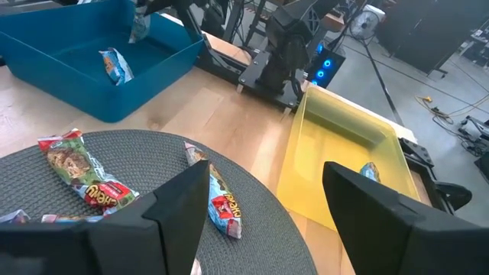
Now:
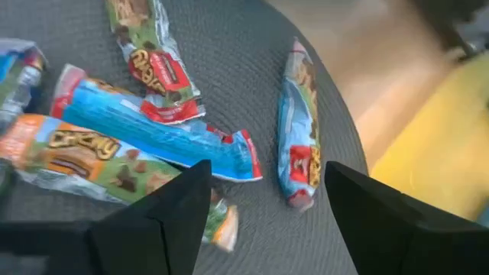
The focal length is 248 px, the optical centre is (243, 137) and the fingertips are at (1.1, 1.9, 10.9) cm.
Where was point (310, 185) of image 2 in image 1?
[235, 216]
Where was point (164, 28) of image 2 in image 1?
[101, 170]
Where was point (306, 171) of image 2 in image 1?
[229, 210]
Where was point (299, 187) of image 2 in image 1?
[228, 220]
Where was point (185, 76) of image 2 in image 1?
[125, 187]
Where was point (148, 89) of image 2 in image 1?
[104, 207]
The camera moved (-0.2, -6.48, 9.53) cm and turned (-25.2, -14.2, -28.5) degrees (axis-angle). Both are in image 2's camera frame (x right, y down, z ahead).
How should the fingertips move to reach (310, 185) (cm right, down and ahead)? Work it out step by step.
Same point in image 1: (235, 216)
Lens distortion: small
Without the rotation = (235, 216) rotated by (25.2, 14.2, 28.5) degrees = (285, 110)
Parallax in y = 110 - 185 = -75 px
Pixels from centre = 110 - 137 = -27 px
Depth = (focal length × move down - pixels from centre × move ahead) / parallax = (248 × (-6.48) - (-27) × 9.53) / (-75) = (-1607.04 - (-257.31)) / (-75) = -1349.73 / (-75) = 18.0 cm
Right of the camera = (x - centre x) × depth / focal length = (310 - 243) × 18.0 / 248 = 4.9 cm
Down from the camera = (y - centre y) × depth / focal length = (185 - 137) × 18.0 / 248 = 3.5 cm
Offset = (right, down, depth) - fingertips = (4.9, 3.5, 18.0) - (1.1, 1.9, 10.9) = (3.8, 1.6, 7.1) cm
Between the fingers? no
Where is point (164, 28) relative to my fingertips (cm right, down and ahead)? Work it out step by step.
Same point in image 1: (101, 170)
Lens distortion: small
Without the rotation = (101, 170) rotated by (25.2, 14.2, 28.5) degrees = (192, 6)
Parallax in x = 192 - 164 = 28 px
Pixels from centre = 192 - 243 = -51 px
Depth = (focal length × move right - pixels from centre × move ahead) / parallax = (248 × (-0.2) - (-51) × 9.53) / 28 = (-49.6 - (-486.03)) / 28 = 436.43 / 28 = 15.6 cm
Right of the camera = (x - centre x) × depth / focal length = (164 - 243) × 15.6 / 248 = -5.0 cm
Down from the camera = (y - centre y) × depth / focal length = (28 - 137) × 15.6 / 248 = -6.9 cm
Offset = (right, down, depth) - fingertips = (-5.0, -6.9, 15.6) - (1.1, 1.9, 10.9) = (-6.1, -8.8, 4.7) cm
Between the fingers? no
